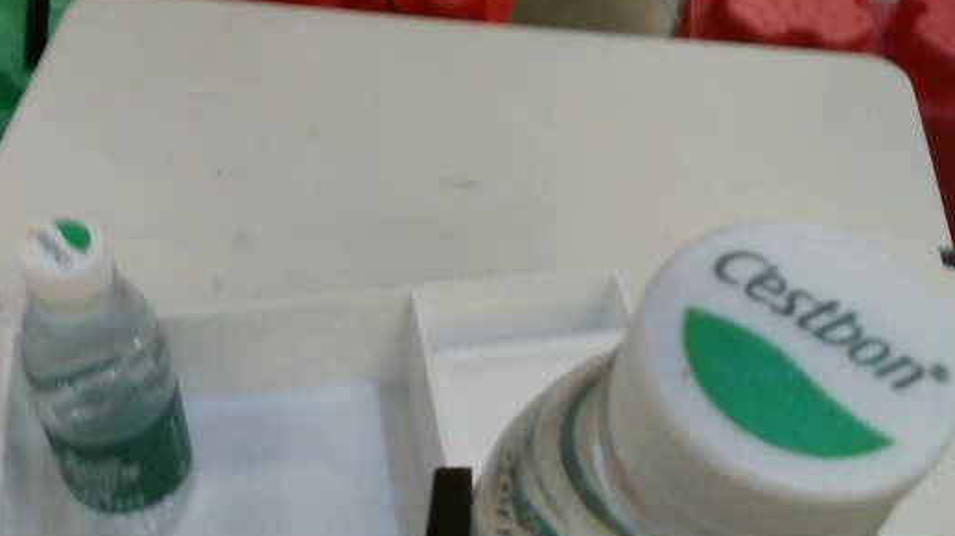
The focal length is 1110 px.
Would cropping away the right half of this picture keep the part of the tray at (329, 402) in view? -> yes
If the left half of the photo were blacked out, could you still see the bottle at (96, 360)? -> no
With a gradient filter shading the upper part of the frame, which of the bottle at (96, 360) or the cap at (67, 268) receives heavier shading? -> the cap
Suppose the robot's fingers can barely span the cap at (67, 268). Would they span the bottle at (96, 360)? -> no
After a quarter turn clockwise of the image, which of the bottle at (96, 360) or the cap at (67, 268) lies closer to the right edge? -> the cap
